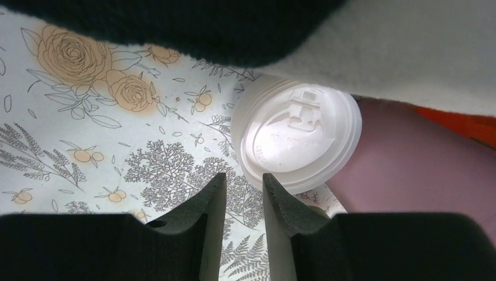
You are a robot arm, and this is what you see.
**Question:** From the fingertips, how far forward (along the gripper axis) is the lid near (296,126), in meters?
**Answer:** Approximately 0.041 meters

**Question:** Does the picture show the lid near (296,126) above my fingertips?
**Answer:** Yep

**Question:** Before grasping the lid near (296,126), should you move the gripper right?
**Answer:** Yep

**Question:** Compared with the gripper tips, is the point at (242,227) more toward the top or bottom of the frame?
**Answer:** Bottom

